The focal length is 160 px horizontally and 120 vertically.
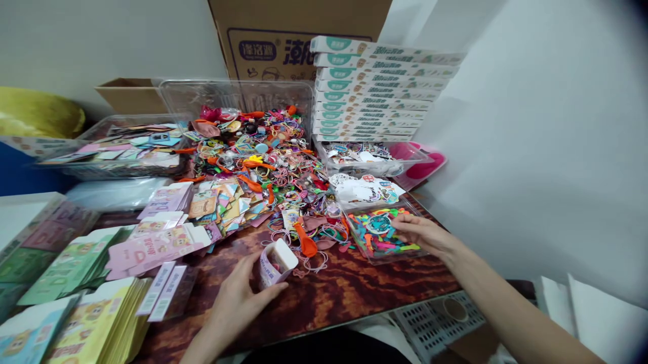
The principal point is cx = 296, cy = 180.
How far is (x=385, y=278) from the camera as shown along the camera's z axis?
1.157 feet

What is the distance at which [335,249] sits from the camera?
1.306 ft

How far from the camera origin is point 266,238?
415mm

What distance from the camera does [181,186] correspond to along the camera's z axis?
0.472m

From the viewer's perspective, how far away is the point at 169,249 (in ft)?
1.096

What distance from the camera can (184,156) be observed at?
0.615 m

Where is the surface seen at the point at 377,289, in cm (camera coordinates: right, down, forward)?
(17.1, 30.7, 33.8)

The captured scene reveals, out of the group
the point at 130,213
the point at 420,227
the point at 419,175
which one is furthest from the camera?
the point at 419,175

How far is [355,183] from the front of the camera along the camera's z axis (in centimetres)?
49.1

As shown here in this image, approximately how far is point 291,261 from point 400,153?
632 mm

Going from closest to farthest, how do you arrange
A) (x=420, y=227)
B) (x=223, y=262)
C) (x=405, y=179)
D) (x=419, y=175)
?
(x=420, y=227)
(x=223, y=262)
(x=419, y=175)
(x=405, y=179)

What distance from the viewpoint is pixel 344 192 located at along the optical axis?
46.4cm

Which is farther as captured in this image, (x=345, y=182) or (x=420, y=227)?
(x=345, y=182)

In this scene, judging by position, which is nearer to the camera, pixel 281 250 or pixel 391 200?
pixel 281 250

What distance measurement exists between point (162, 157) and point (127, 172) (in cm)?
12.8

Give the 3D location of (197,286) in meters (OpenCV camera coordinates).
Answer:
(-0.205, 0.289, 0.329)

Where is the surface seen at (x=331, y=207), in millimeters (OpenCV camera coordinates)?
(96, 101, 450)

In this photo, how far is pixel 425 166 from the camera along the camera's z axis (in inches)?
29.80

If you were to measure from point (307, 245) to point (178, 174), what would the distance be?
1.788 feet

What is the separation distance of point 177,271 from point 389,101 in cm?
74.1

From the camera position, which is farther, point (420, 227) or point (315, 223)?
point (315, 223)

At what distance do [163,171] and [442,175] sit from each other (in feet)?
4.011

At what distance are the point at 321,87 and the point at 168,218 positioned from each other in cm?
59.5
